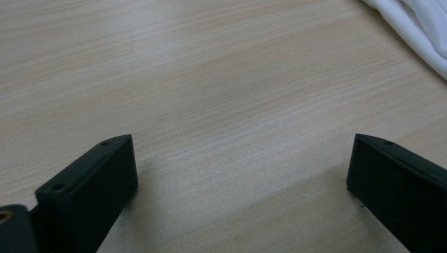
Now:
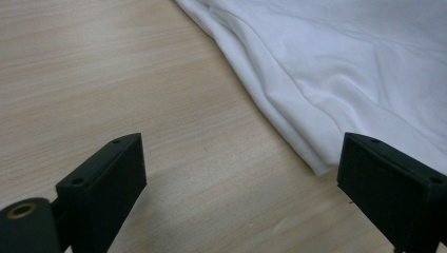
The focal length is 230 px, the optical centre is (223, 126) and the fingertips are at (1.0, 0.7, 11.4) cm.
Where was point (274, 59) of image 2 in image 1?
[443, 10]
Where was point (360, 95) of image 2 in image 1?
out of view
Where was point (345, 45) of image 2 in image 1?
out of view
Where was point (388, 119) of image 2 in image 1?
out of view
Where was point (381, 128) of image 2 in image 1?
out of view
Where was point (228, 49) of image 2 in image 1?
[383, 4]
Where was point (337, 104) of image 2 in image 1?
out of view
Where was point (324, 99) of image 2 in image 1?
out of view
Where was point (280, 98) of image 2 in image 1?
out of view
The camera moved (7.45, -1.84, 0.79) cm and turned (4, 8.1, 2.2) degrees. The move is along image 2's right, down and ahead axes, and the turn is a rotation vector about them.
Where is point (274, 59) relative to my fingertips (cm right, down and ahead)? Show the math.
In image 1: (443, 10)
Lens distortion: small
With the camera's turn undone = (443, 10) rotated by (-4, -8.1, -2.2) degrees = (379, 34)
Parallax in x = 379 - 274 = 105 px
Pixels from centre = 379 - 223 = 156 px
Depth = (focal length · move right - pixels from centre · move ahead) / parallax = (230 · 7.45 - 156 · 0.79) / 105 = (1713.5 - 123.24) / 105 = 1590.26 / 105 = 15.1 cm
Right of the camera = (x - centre x) · depth / focal length = (274 - 223) · 15.1 / 230 = 3.3 cm
Down from the camera = (y - centre y) · depth / focal length = (59 - 126) · 15.1 / 230 = -4.4 cm
From the fingertips = (right, down, depth) - fingertips = (3.3, -4.4, 15.1) - (1.0, 0.7, 11.4) = (2.3, -5.1, 3.7) cm
Would closing now pinch that exact spot? no
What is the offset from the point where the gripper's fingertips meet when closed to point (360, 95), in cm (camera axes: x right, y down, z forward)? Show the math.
In image 1: out of view, so can't triangulate
Depth ≈ 13.5 cm
Right of the camera = (x - centre x) · depth / focal length = (360 - 223) · 13.5 / 230 = 8.0 cm
Down from the camera = (y - centre y) · depth / focal length = (95 - 126) · 13.5 / 230 = -1.8 cm
From the fingertips = (right, down, depth) - fingertips = (8.0, -1.8, 13.5) - (1.0, 0.7, 11.4) = (7.0, -2.5, 2.1) cm
Would closing now pinch that exact spot? no
